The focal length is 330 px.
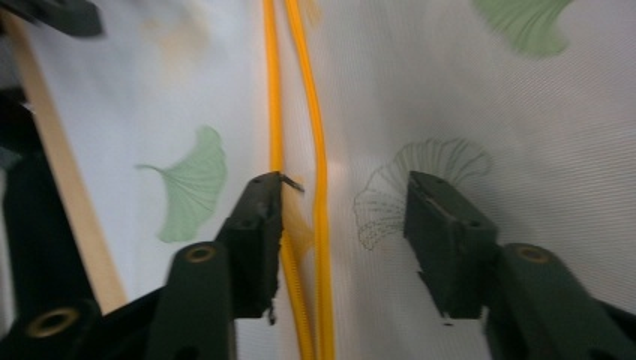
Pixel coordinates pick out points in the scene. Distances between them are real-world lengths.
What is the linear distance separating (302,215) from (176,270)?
7.7 cm

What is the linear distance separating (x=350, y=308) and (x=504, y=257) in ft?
0.24

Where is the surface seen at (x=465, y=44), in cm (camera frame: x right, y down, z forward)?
(6.2, -5.7, 13.6)

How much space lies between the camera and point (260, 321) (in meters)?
0.14

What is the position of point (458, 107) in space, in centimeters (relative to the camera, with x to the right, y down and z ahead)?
(5.7, -2.9, 13.2)

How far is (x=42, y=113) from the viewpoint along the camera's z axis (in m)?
0.19

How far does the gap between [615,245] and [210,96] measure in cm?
17.2

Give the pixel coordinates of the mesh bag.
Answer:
[480,105]

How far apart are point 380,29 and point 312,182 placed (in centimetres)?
7.5

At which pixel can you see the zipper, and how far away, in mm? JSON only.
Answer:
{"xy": [318, 150], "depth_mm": 141}

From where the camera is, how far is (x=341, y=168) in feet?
0.45

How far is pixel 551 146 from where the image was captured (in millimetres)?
121

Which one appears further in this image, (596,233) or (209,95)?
(209,95)

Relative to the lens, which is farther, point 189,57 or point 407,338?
point 189,57

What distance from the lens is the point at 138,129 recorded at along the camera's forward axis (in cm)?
16.3

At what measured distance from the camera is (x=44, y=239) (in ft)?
0.83

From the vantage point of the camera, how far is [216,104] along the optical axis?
0.511ft

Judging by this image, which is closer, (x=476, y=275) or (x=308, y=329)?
(x=476, y=275)

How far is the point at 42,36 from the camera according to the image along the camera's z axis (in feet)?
0.64
